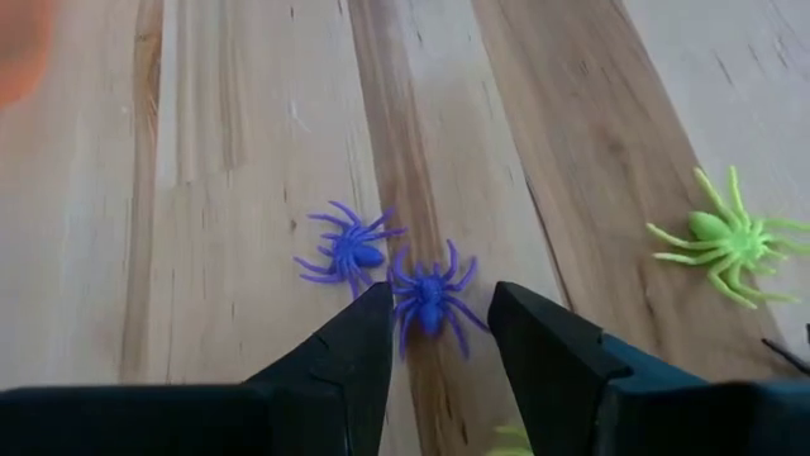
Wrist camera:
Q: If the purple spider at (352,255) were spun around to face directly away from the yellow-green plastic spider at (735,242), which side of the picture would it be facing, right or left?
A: Left.
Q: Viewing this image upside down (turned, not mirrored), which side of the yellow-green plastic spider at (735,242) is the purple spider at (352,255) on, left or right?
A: Right.
